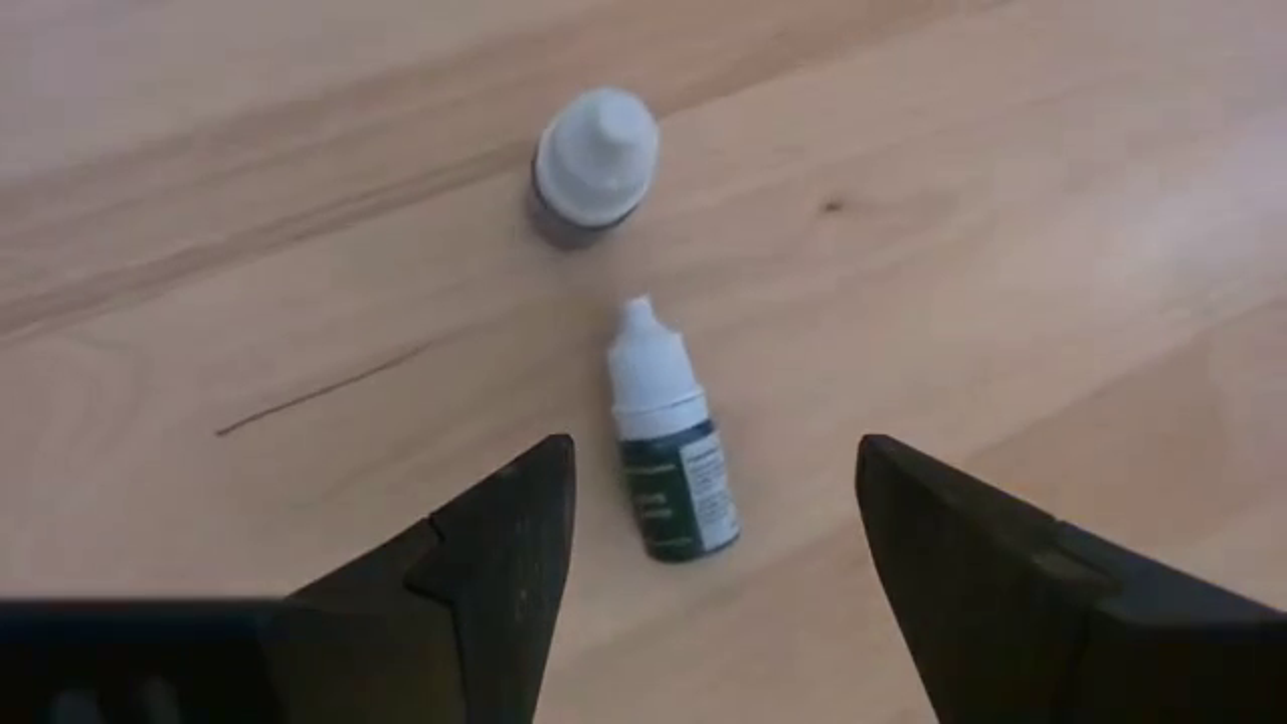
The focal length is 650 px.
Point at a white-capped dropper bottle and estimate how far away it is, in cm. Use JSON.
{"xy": [672, 453], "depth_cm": 11.2}
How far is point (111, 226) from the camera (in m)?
0.111
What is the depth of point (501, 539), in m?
0.077
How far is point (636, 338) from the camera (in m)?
0.117
